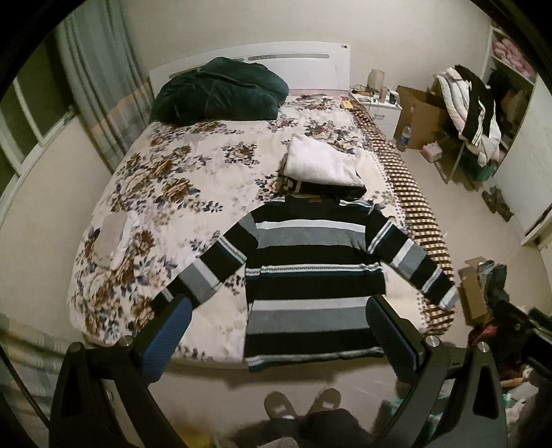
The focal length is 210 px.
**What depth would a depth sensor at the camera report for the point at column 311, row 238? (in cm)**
69.9 cm.

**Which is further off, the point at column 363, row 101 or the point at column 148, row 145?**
The point at column 363, row 101.

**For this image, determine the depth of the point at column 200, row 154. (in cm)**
103.6 cm.

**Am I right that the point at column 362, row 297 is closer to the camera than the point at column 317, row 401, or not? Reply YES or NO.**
YES.

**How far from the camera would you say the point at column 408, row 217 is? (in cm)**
70.6 cm.

